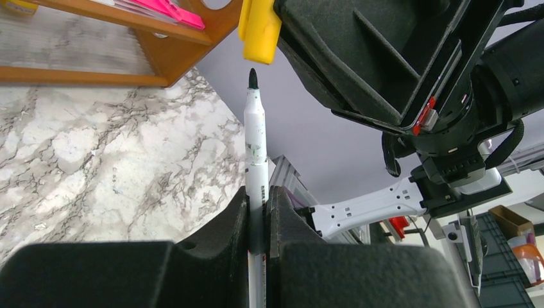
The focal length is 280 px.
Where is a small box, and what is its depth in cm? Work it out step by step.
Location: (514, 226)
Endpoints: (503, 205), (521, 235)
Apparent size = √((521 − 503)² + (235 − 205)²) = 35 px
Physical size ≈ 27.2 cm
Distance from the camera = focal length × physical size ÷ apparent size = 280 × 27.2 ÷ 35 = 217.6 cm
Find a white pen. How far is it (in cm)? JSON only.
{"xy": [257, 187], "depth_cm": 11.4}
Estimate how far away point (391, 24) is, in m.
0.125
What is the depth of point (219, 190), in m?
0.581
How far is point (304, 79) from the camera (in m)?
0.143
